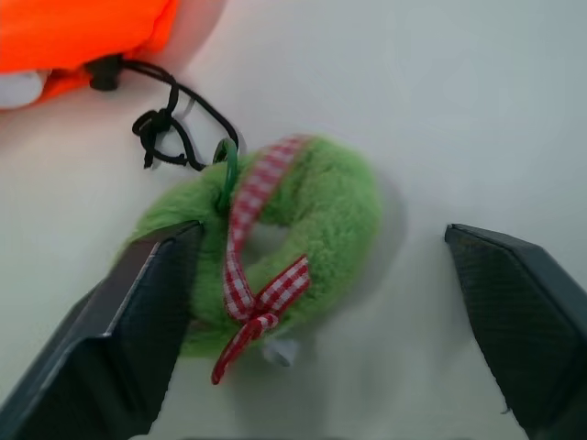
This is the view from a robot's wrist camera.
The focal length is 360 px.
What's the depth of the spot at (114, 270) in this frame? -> about 68 mm
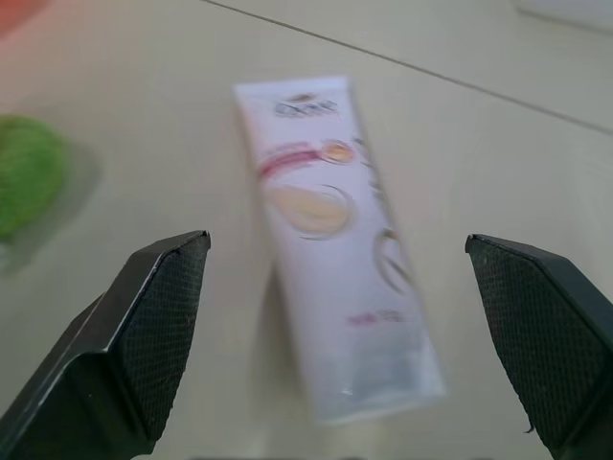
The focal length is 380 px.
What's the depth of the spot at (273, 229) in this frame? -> about 149 mm
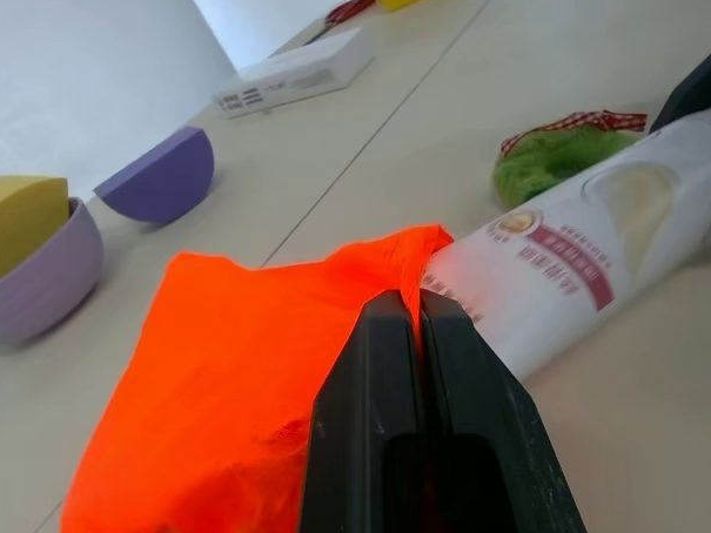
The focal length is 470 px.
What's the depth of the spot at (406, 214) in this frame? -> about 256 mm
